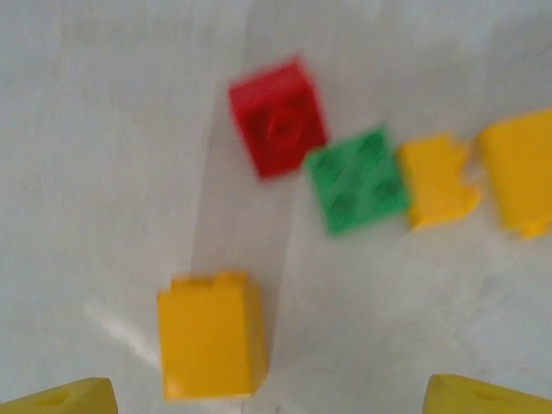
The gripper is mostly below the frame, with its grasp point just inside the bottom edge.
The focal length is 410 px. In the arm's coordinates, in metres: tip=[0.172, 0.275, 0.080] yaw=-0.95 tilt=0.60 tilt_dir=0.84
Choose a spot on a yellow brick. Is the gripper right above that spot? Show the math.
Yellow brick: pixel (434, 162)
Spot straight below the gripper: (294, 353)
Offset right in the picture ≈ 0.053 m
Offset up in the picture ≈ 0.070 m
Picture right, in the arm's axes = (cos(yaw), sin(yaw)) = (cos(-0.95), sin(-0.95)) = (0.582, -0.813)
Picture up, in the arm's axes = (-sin(yaw), cos(yaw)) = (0.813, 0.582)
Move = offset right · picture right + offset up · picture up = 0.053 · (0.582, -0.813) + 0.070 · (0.813, 0.582) = (0.088, -0.002) m
Goal = tip + move = (0.172, 0.275) + (0.088, -0.002) = (0.260, 0.273) m
Distance to move = √(0.088² + (-0.002)²) = 0.088 m
Lined up (within 0.02 m)? 0.088 ≥ 0.02, so no
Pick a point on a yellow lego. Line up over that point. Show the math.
Yellow lego: pixel (540, 160)
Spot straight below the gripper: (294, 353)
Offset right in the picture ≈ 0.087 m
Offset up in the picture ≈ 0.068 m
Picture right, in the arm's axes = (cos(yaw), sin(yaw)) = (cos(-0.95), sin(-0.95)) = (0.582, -0.813)
Picture up, in the arm's axes = (-sin(yaw), cos(yaw)) = (0.813, 0.582)
Move = offset right · picture right + offset up · picture up = 0.087 · (0.582, -0.813) + 0.068 · (0.813, 0.582) = (0.106, -0.031) m
Goal = tip + move = (0.172, 0.275) + (0.106, -0.031) = (0.278, 0.244) m
Distance to move = √(0.106² + (-0.031)²) = 0.110 m
Lined up before moving (within 0.02 m)? 0.110 ≥ 0.02, so no
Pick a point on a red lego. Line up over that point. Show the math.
Red lego: pixel (274, 107)
Spot straight below the gripper: (294, 353)
Offset right in the picture ≈ -0.003 m
Offset up in the picture ≈ 0.091 m
Picture right, in the arm's axes = (cos(yaw), sin(yaw)) = (cos(-0.95), sin(-0.95)) = (0.582, -0.813)
Picture up, in the arm's axes = (-sin(yaw), cos(yaw)) = (0.813, 0.582)
Move = offset right · picture right + offset up · picture up = -0.003 · (0.582, -0.813) + 0.091 · (0.813, 0.582) = (0.072, 0.055) m
Goal = tip + move = (0.172, 0.275) + (0.072, 0.055) = (0.244, 0.330) m
Distance to move = √(0.072² + 0.055²) = 0.091 m
Lined up before moving (within 0.02 m)? 0.091 ≥ 0.02, so no
